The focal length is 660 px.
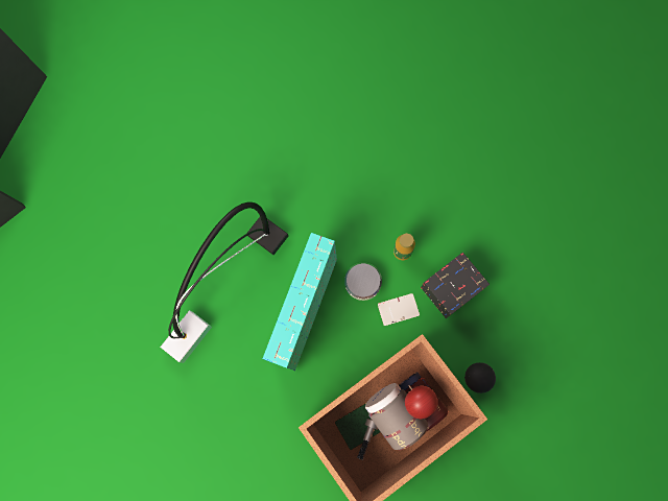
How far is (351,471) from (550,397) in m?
0.473

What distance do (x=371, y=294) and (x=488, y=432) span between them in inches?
15.71

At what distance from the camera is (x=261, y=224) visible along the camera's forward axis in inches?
60.65

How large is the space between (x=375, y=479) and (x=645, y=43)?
4.071 ft

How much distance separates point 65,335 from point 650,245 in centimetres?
138.1

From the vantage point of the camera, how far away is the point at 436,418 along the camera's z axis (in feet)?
4.544

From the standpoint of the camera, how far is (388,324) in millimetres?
1514

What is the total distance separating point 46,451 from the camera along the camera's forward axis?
58.09 inches

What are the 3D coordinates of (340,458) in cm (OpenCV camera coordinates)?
(1.5, 46.0, 145.2)

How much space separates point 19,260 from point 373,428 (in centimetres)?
93.0

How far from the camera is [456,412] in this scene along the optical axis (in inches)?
57.71

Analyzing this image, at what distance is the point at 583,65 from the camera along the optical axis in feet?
5.365

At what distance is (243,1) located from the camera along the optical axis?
5.578 feet

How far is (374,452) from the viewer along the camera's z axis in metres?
1.453

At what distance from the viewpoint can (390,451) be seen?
1452 millimetres

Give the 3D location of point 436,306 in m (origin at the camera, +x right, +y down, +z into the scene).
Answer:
(0.236, 0.128, 1.509)

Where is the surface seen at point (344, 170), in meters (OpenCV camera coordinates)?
(0.027, -0.194, 1.595)

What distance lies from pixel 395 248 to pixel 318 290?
221mm
